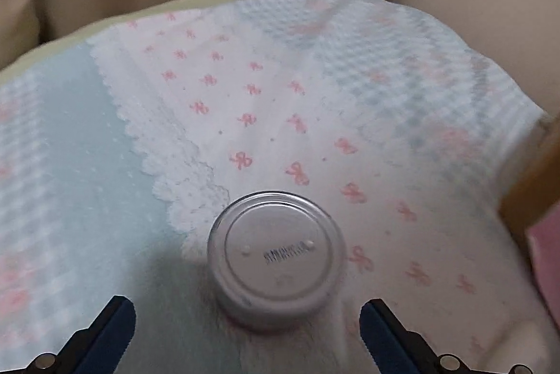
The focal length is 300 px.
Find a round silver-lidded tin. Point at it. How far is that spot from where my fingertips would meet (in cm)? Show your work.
Where the fingertips would meet: pixel (248, 297), depth ≈ 13.1 cm
Round silver-lidded tin: pixel (276, 252), depth ≈ 10.3 cm
Forward = object depth - fingertip depth = 10.3 - 13.1 = -2.8 cm
Right of the fingertips ≈ 1.0 cm
Down from the fingertips ≈ -2.4 cm
Straight-line distance = sqrt(forward^2 + right^2 + down^2) = sqrt((-2.8)^2 + 1.0^2 + (-2.4)^2) = 3.8 cm
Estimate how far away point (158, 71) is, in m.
0.225
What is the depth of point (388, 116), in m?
0.205
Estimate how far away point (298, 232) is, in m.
0.108
